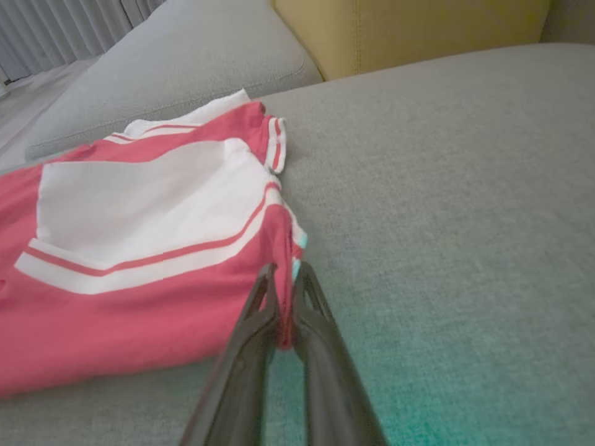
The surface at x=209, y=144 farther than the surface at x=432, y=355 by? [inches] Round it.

Roughly 3 inches

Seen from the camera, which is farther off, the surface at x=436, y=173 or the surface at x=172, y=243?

The surface at x=436, y=173

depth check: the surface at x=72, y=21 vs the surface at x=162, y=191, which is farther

The surface at x=72, y=21

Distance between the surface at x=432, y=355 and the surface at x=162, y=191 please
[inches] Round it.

Roughly 6 inches

